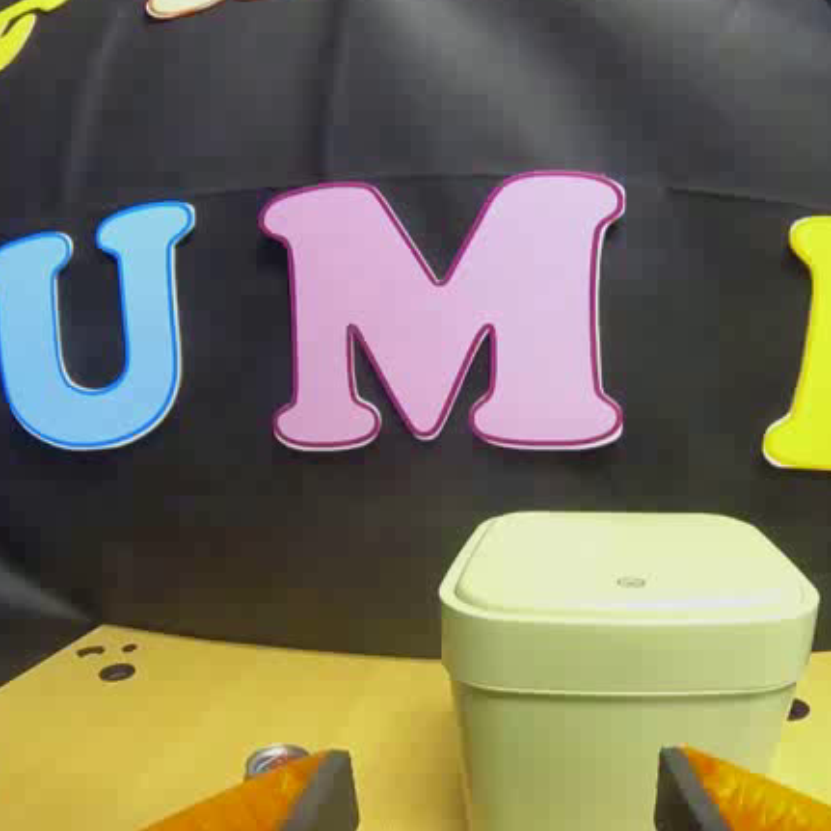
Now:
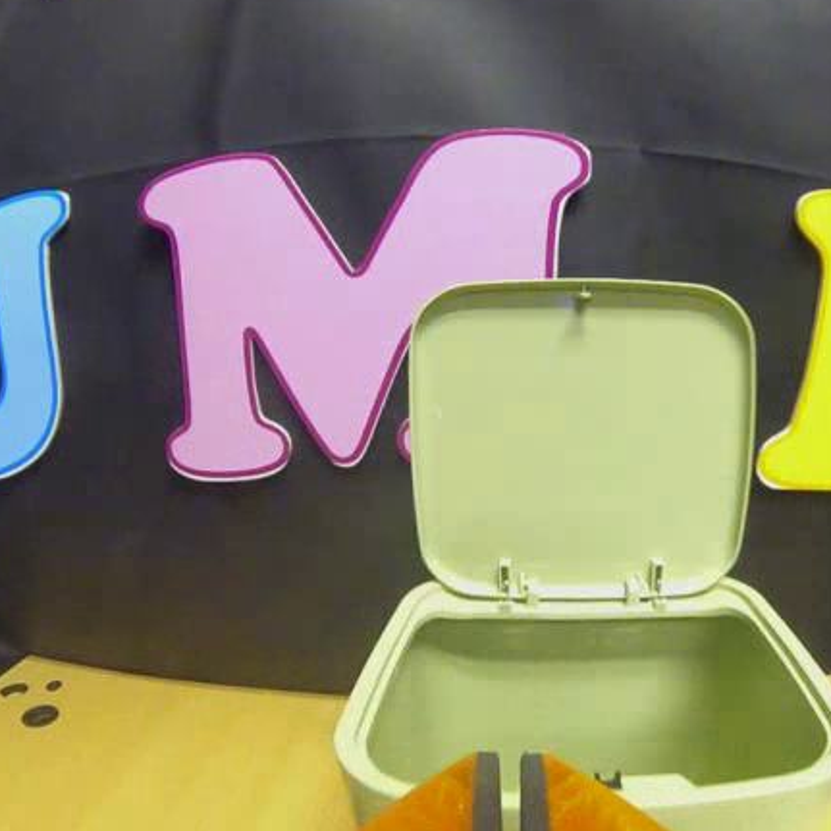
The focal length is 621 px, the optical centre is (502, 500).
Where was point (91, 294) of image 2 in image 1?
[211, 290]
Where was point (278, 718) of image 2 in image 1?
[343, 677]
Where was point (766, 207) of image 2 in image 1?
[766, 233]
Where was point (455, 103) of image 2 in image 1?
[518, 147]
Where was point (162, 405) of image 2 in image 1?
[272, 386]
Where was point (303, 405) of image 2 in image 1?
[393, 388]
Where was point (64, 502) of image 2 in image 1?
[169, 468]
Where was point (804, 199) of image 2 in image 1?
[797, 225]
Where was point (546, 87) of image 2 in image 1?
[589, 135]
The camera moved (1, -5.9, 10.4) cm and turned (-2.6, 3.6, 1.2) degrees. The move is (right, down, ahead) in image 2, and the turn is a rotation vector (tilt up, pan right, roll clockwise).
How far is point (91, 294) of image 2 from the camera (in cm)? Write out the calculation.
Match in image 1: (211, 290)
Lens distortion: too large to triangulate
Depth by eye ≈ 40.6 cm
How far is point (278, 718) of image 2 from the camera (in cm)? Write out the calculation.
Match in image 1: (343, 677)
Lens distortion: too large to triangulate
Depth by eye ≈ 61.4 cm
